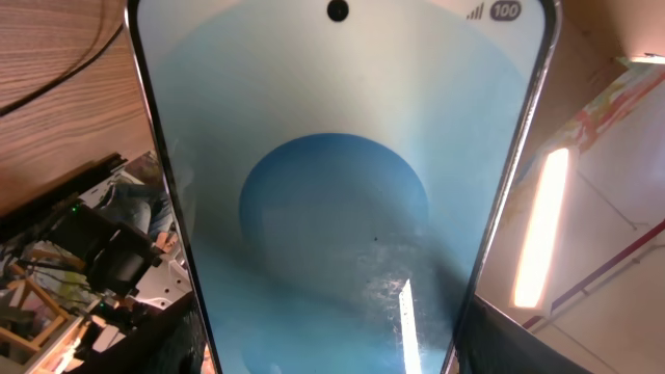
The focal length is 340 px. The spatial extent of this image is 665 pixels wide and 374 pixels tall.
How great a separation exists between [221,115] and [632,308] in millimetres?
2547

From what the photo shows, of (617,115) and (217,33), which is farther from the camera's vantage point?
(617,115)

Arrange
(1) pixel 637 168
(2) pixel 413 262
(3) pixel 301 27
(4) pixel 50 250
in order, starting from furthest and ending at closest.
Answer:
1. (1) pixel 637 168
2. (4) pixel 50 250
3. (2) pixel 413 262
4. (3) pixel 301 27

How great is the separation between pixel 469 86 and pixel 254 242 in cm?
5.7

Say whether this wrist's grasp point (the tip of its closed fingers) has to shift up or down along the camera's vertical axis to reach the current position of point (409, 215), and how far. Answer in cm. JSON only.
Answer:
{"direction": "up", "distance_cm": 2.7}

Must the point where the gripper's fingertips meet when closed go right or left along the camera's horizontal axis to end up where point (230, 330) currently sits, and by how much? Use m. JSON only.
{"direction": "left", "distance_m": 0.028}

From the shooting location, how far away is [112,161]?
21.51 inches

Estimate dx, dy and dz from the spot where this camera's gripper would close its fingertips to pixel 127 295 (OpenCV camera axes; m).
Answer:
(-0.271, 0.108, 0.345)

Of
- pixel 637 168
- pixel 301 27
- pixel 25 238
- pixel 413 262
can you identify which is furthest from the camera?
pixel 637 168

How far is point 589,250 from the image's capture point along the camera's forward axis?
2.086 m

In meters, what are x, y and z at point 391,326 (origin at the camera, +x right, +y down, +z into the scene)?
(0.016, 0.038, 0.092)

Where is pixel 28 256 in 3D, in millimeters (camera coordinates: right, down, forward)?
(-391, 87, 427)

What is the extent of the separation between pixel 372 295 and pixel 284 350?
0.032 m

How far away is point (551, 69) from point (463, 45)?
0.962 metres

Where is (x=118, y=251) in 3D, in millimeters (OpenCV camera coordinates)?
(-286, 85, 445)

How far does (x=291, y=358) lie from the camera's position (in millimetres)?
93

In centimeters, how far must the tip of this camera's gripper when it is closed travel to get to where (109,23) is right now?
36.4

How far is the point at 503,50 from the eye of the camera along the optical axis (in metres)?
0.060

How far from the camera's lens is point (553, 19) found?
0.057 meters

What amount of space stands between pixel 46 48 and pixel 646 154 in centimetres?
268.4

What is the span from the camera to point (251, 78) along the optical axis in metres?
0.065

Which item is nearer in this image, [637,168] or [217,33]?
[217,33]

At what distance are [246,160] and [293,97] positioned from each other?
0.055 ft

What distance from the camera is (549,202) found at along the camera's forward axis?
1.850m

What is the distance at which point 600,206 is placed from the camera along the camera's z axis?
209.2 centimetres

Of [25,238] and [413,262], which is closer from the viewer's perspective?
[413,262]

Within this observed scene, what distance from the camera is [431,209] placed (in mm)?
76
